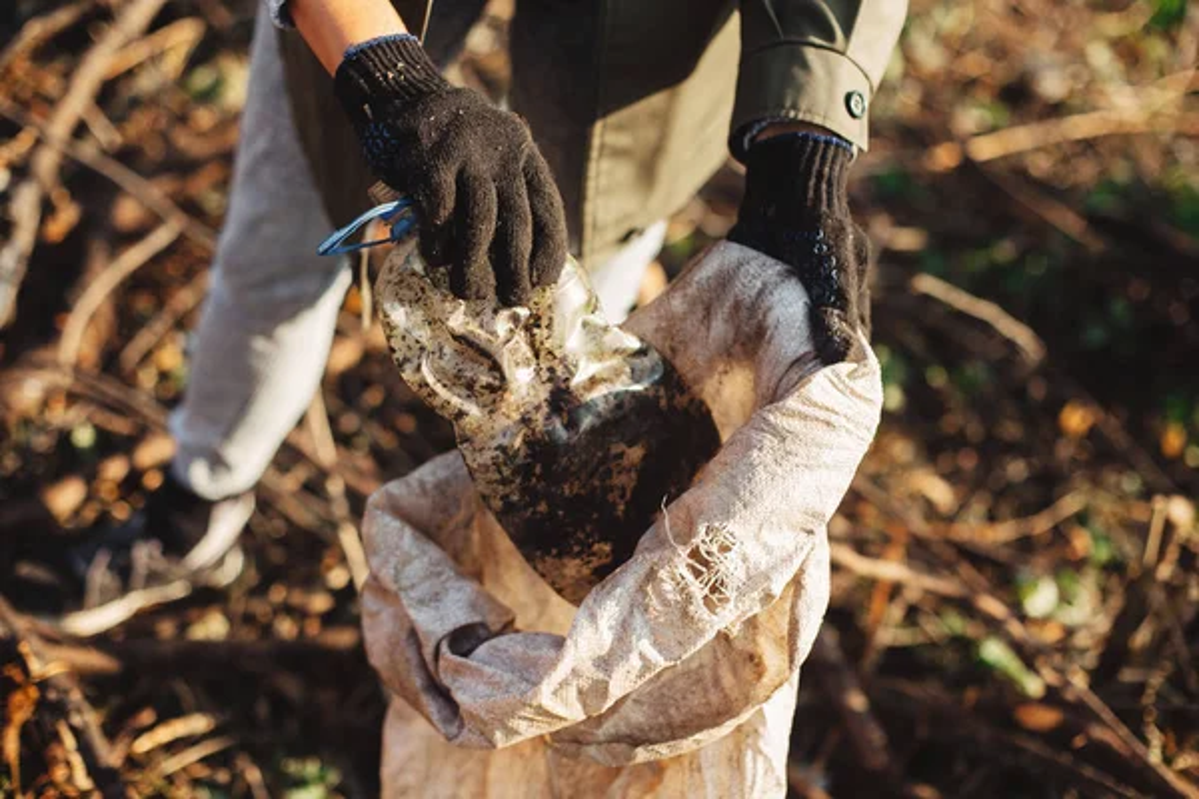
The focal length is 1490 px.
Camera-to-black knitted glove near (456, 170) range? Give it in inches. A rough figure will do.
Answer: 35 inches
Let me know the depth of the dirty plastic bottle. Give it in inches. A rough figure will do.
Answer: 39 inches
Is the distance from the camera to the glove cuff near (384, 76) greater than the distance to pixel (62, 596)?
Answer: no
